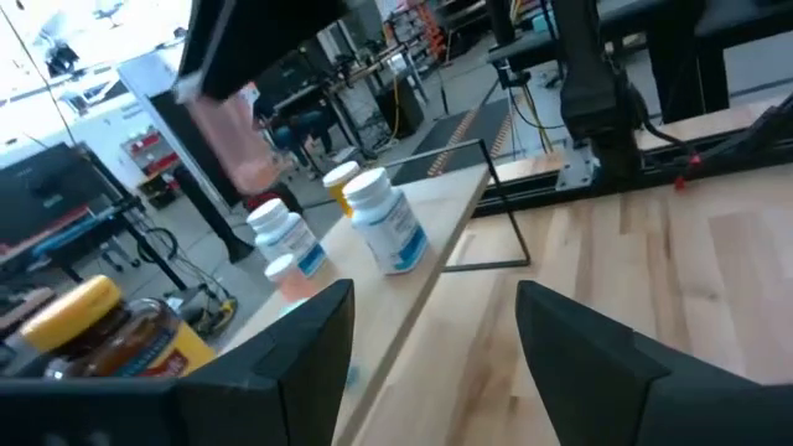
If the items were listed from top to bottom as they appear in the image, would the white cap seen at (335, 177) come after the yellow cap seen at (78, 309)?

no

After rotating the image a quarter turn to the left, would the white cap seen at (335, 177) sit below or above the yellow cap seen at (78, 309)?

above

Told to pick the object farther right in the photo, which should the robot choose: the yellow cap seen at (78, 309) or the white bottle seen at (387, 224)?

the white bottle

